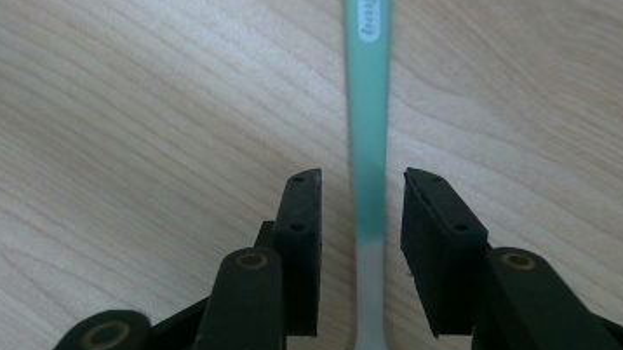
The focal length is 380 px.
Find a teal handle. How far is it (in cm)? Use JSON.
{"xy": [371, 65], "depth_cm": 12.4}
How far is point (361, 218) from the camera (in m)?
0.126
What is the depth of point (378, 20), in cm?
12.3
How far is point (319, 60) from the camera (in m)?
0.127
